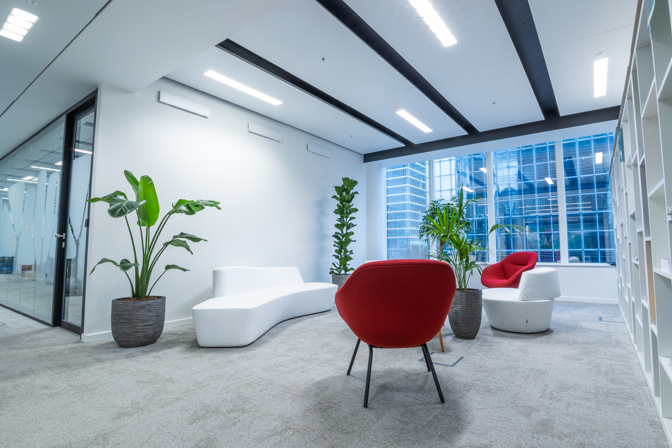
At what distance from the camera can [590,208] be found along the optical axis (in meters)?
6.50

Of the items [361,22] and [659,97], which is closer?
[659,97]

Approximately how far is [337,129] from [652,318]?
206 inches

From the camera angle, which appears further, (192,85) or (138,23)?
(192,85)

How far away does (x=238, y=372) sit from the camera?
2.72 m

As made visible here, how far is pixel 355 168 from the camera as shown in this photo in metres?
7.91

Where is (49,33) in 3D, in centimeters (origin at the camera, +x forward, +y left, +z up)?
(311, 251, 166)

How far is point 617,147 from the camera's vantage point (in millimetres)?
3955

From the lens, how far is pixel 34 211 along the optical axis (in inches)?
195

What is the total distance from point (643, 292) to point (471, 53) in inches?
115

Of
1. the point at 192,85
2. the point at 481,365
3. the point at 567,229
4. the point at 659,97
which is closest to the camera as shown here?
the point at 659,97

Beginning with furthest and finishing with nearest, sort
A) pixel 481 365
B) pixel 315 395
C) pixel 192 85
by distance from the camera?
pixel 192 85, pixel 481 365, pixel 315 395

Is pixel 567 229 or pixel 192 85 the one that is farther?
pixel 567 229

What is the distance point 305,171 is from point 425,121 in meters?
2.28

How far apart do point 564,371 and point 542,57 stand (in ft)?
11.7

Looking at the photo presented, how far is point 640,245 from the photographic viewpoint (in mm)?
2367

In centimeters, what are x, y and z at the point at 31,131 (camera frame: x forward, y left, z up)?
(545, 467, 142)

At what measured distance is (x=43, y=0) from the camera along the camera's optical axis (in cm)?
271

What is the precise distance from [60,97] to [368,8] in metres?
3.81

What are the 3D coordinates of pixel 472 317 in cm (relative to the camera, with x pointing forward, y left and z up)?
(363, -140, -95)

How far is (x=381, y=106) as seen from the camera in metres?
5.46

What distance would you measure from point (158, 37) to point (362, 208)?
5.61 metres

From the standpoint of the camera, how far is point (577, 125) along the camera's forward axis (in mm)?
5715
